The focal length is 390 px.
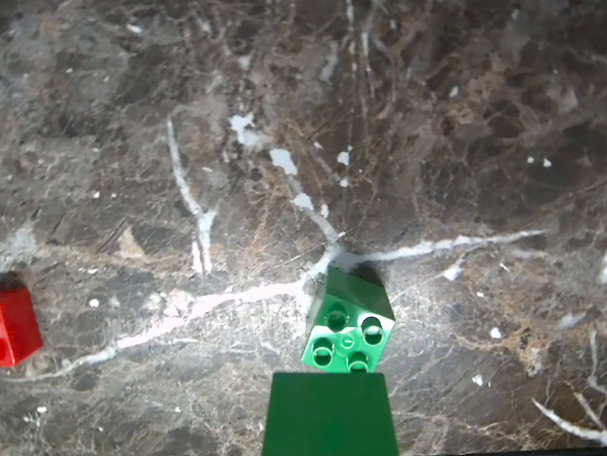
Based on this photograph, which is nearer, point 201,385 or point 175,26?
point 175,26

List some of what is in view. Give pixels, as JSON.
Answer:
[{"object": "green brick", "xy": [331, 451]}]

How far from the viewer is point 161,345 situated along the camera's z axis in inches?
8.22

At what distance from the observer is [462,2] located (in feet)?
0.55

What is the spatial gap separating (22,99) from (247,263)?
0.403 feet

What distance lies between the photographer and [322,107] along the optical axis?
18.0 cm

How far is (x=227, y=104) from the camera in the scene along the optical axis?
0.18 meters

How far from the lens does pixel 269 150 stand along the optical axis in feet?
0.61

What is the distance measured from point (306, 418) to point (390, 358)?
0.12 meters

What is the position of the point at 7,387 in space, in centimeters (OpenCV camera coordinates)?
(-16.2, 8.2, 22.1)

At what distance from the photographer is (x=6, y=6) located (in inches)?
7.22

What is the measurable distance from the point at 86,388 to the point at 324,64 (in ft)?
0.66

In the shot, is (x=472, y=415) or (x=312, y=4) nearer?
(x=312, y=4)

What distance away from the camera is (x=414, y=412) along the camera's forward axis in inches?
8.07

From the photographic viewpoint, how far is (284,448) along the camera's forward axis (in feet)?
0.29

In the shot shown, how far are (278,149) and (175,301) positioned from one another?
8.9 centimetres

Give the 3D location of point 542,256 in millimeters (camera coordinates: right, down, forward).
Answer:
(118, 13, 185)
